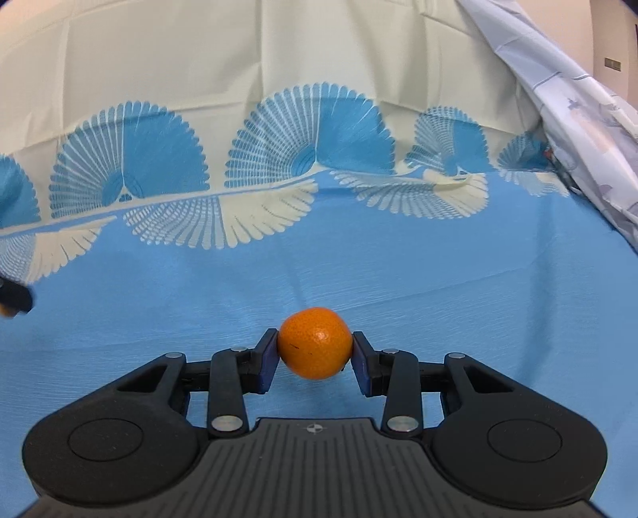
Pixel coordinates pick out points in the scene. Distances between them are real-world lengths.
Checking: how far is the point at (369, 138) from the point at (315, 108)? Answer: roughly 9.3 centimetres
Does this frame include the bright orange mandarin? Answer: yep
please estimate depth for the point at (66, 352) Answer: roughly 17.3 centimetres
